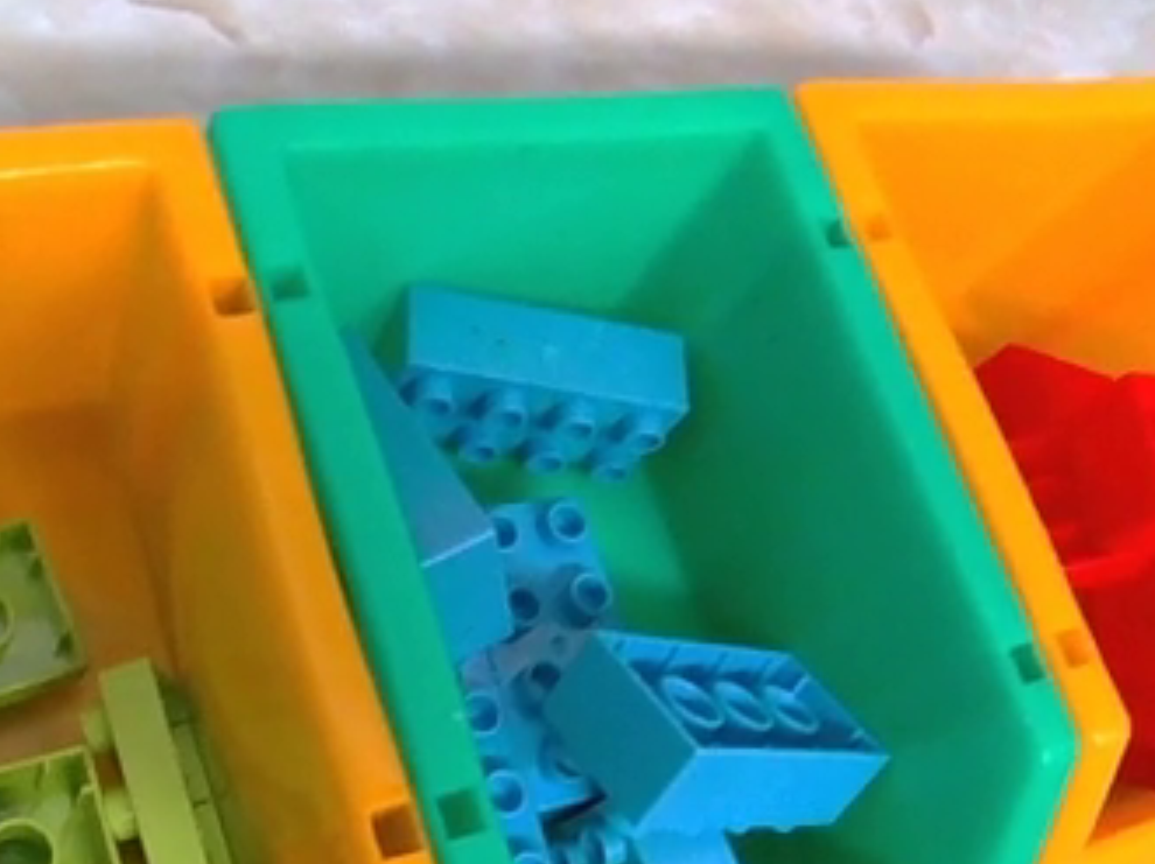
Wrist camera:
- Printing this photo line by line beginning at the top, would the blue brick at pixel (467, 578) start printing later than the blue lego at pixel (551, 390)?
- Yes.
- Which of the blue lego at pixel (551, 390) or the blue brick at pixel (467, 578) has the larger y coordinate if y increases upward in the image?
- The blue lego.
